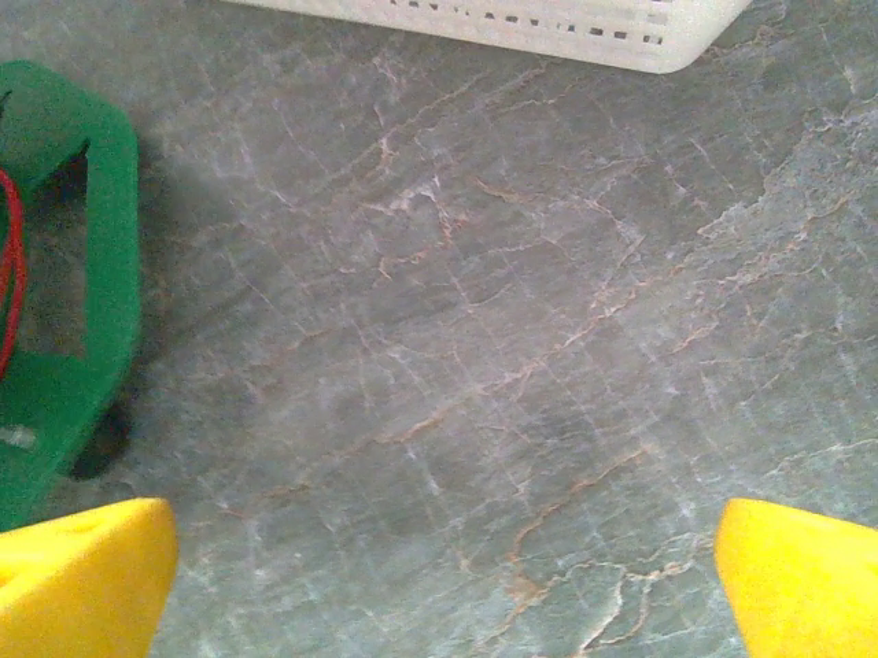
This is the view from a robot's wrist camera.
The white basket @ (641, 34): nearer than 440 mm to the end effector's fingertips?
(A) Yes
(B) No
A
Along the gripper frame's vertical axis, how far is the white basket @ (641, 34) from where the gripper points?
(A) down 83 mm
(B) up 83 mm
B
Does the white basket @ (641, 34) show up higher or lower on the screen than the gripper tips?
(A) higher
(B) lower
A
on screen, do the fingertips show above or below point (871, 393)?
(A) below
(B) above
A
